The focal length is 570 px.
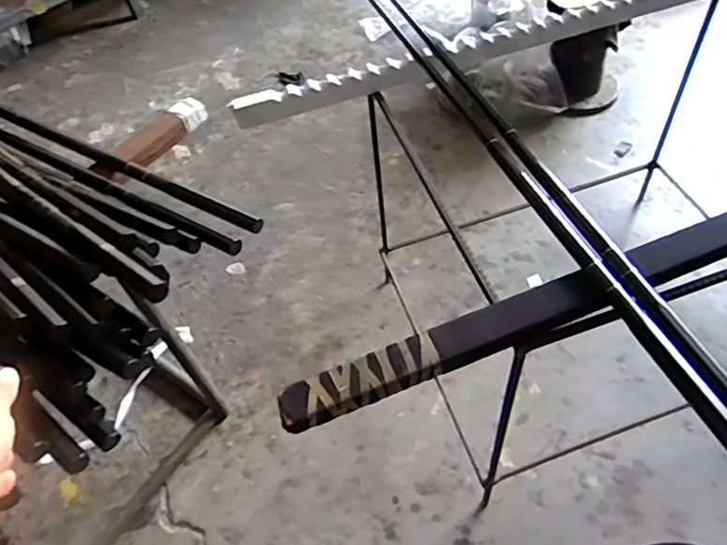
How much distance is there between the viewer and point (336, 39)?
1.707 m

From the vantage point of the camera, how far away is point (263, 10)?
1841mm

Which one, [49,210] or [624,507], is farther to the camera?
[624,507]

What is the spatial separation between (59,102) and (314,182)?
91.3cm

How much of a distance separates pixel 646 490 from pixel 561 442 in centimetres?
14.0

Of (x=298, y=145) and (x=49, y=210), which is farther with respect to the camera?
(x=298, y=145)

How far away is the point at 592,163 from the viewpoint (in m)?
1.225

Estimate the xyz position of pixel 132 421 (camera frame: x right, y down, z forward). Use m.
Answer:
(-0.421, 0.272, 1.086)

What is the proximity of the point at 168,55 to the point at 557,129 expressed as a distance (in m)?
1.191

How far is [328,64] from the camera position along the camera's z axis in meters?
1.641

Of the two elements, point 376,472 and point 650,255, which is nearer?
point 650,255

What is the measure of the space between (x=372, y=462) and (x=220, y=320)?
0.442 m

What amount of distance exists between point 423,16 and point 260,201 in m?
0.812

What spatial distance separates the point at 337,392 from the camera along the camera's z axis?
48.2 cm

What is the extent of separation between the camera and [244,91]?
1.623m

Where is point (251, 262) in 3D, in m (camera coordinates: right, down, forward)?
(-0.243, -0.022, 1.272)

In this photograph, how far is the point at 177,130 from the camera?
765 millimetres

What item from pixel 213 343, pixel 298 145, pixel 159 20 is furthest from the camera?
pixel 159 20

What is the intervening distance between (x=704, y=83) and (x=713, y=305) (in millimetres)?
416

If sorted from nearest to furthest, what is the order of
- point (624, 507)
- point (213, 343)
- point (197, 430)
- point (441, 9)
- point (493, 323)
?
1. point (493, 323)
2. point (624, 507)
3. point (197, 430)
4. point (213, 343)
5. point (441, 9)

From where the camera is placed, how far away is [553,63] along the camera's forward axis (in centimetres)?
126.8

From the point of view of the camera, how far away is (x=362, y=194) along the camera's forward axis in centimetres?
130.9

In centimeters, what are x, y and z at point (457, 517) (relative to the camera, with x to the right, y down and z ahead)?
(14.7, 37.9, 88.9)
